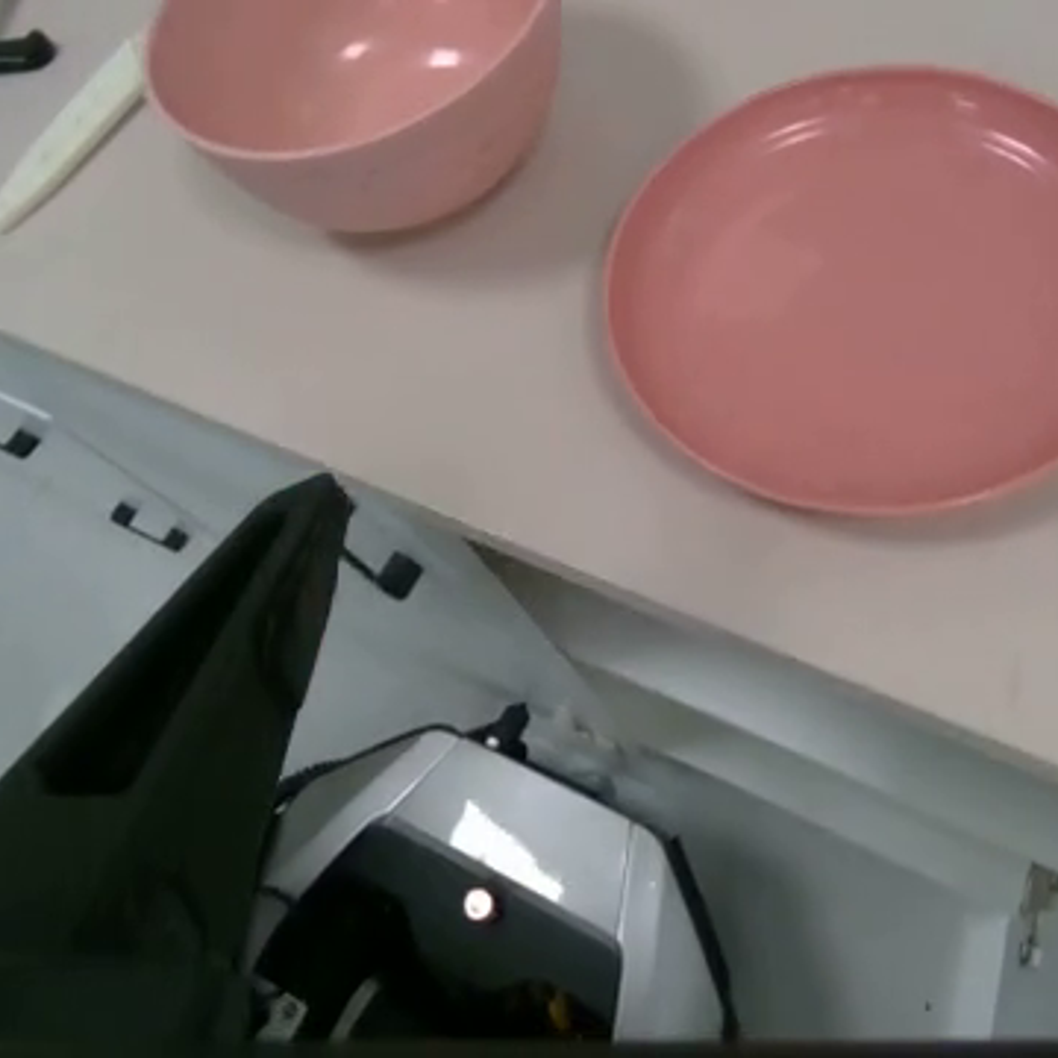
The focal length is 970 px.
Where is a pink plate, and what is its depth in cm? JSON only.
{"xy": [886, 283], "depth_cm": 32.3}
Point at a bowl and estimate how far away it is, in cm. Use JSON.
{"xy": [365, 104], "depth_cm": 39.4}
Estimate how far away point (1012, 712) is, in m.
0.262
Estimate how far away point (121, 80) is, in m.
0.428
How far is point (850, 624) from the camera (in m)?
0.279
